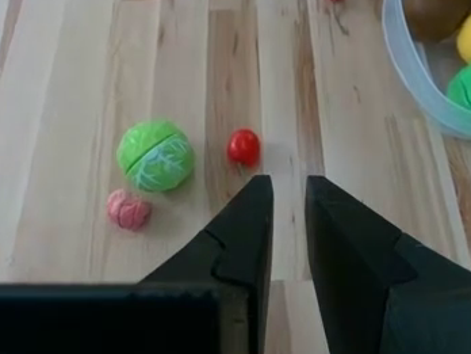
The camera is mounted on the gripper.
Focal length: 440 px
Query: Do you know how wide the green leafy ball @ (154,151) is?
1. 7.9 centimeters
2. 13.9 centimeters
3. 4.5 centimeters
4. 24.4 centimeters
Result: 3
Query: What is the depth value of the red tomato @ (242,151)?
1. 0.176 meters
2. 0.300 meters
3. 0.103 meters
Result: 2
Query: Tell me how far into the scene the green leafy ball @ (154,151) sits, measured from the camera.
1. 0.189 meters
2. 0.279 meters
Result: 2
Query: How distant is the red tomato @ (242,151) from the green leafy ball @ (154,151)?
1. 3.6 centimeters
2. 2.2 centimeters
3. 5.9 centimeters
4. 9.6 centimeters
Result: 3
